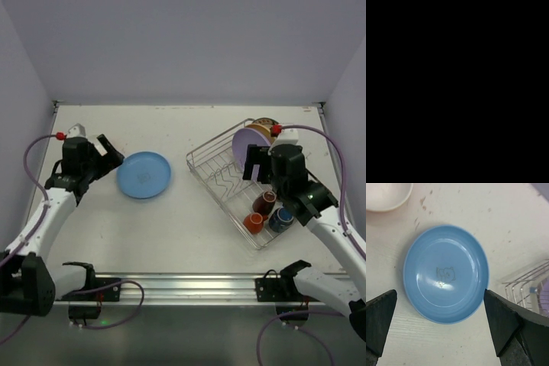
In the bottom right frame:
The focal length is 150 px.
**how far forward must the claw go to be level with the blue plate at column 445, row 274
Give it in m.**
Still 0.133m.

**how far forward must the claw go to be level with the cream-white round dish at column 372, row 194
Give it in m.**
Still 0.189m.

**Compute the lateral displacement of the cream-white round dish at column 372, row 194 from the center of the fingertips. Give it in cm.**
Roughly 11.6cm left.

